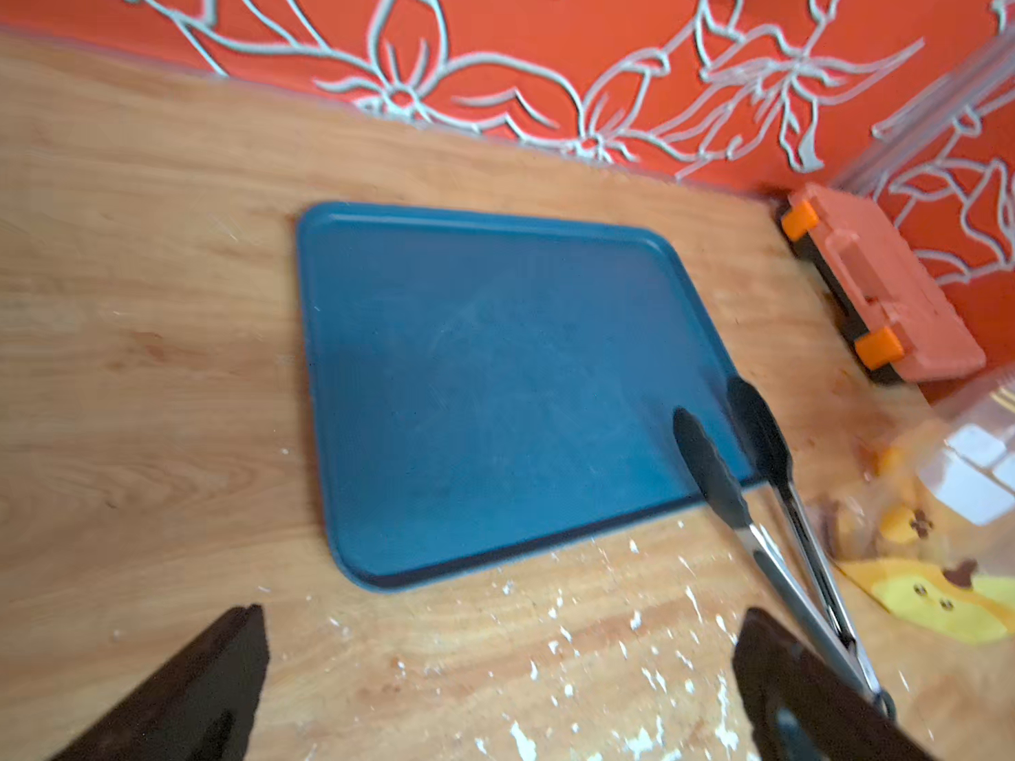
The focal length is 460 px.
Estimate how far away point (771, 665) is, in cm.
8.0
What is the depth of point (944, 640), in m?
0.40
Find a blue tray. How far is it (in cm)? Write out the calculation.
Location: (509, 343)
Endpoints: (484, 214), (549, 546)
Apparent size = √((549 - 484)² + (546 - 214)²) = 338 px
Actual size ≈ 27.0 cm
Depth = focal length × actual size / apparent size = 460 × 27.0 / 338 = 36.7 cm
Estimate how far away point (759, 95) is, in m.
0.56
